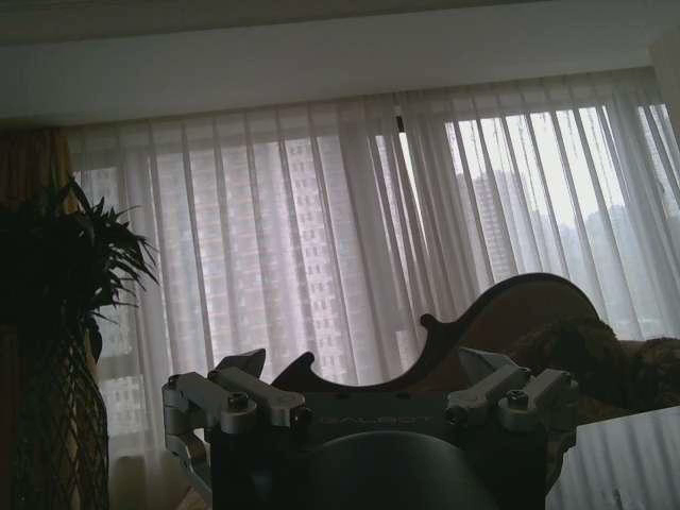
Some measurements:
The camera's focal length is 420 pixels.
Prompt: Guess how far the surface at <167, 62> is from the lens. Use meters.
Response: 1.814 m.

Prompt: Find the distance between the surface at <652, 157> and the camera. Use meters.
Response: 2.738 m.

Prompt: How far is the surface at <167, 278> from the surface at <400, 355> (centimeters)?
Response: 137.8 cm.

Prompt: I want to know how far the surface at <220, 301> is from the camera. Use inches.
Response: 91.6 in.

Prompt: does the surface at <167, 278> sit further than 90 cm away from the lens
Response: Yes.

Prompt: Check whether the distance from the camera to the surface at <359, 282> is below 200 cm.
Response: No.

